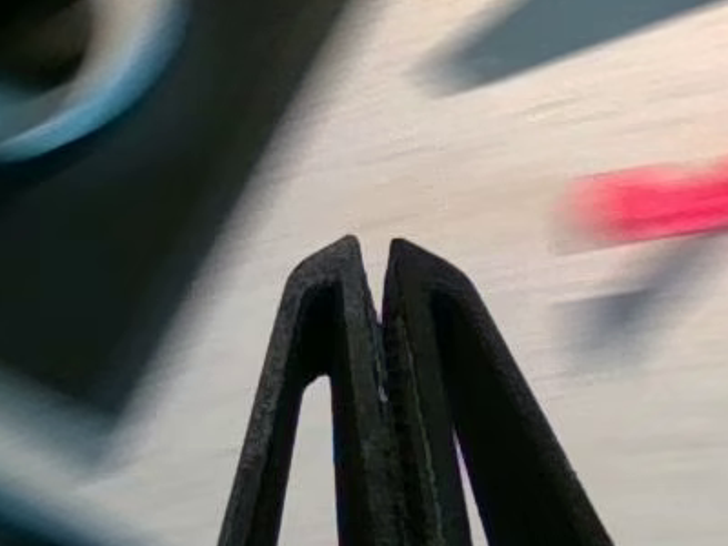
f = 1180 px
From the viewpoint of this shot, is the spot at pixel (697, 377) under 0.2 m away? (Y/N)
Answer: N
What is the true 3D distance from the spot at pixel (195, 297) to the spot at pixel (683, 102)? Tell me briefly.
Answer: Approximately 0.167 m.
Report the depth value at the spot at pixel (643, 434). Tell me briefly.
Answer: It's about 0.303 m away.
